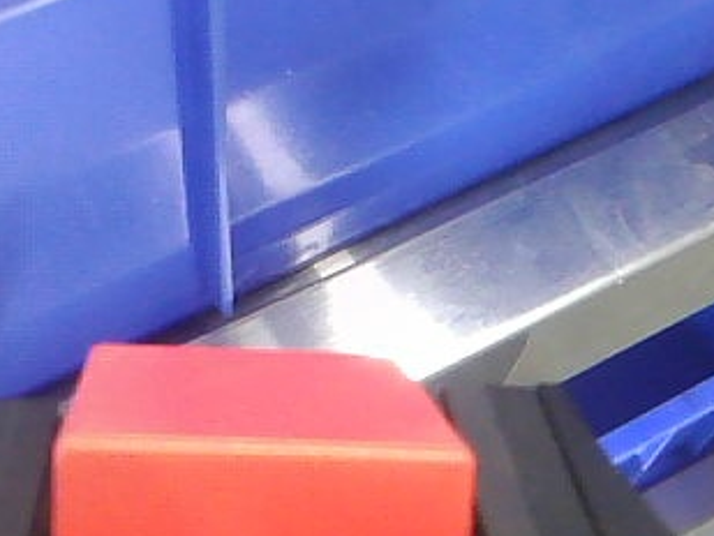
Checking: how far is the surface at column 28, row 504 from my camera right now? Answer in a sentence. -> Along the camera's viewing axis, the surface at column 28, row 504 is 0.10 meters out.
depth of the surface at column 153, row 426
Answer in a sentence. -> The surface at column 153, row 426 has a depth from the camera of 0.10 meters.
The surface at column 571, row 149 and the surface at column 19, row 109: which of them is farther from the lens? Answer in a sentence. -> Between the surface at column 571, row 149 and the surface at column 19, row 109, the greater distance from the camera belongs to the surface at column 571, row 149.
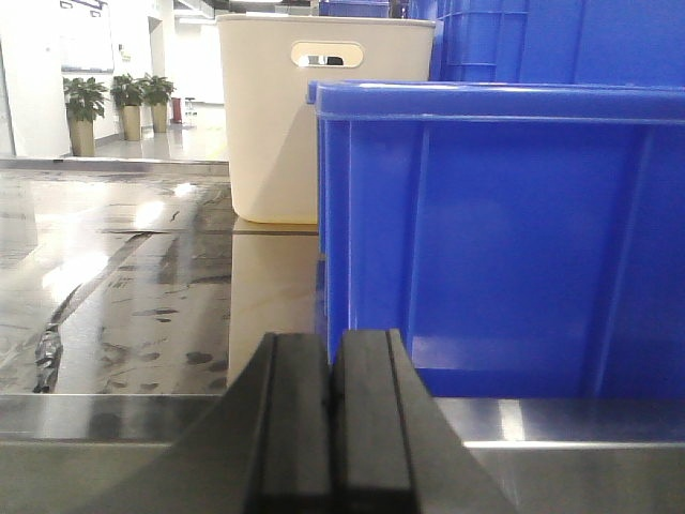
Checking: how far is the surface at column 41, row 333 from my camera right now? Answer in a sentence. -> Along the camera's viewing axis, the surface at column 41, row 333 is 0.37 meters out.
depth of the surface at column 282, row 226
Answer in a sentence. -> The surface at column 282, row 226 has a depth from the camera of 0.63 meters.
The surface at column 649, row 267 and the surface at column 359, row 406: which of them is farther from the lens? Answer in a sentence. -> Between the surface at column 649, row 267 and the surface at column 359, row 406, the greater distance from the camera belongs to the surface at column 649, row 267.
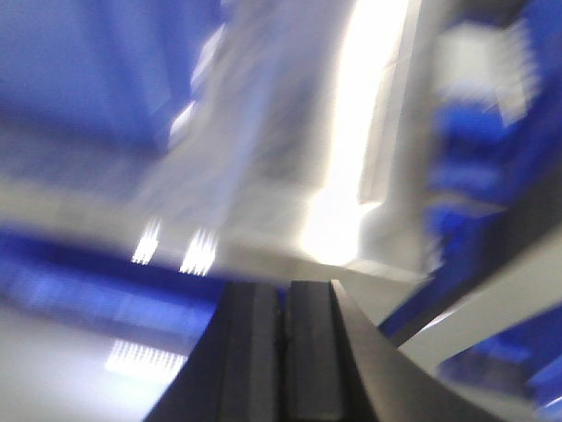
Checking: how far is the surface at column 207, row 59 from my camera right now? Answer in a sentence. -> Along the camera's viewing axis, the surface at column 207, row 59 is 0.28 meters out.
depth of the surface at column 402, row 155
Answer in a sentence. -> The surface at column 402, row 155 has a depth from the camera of 0.27 meters.
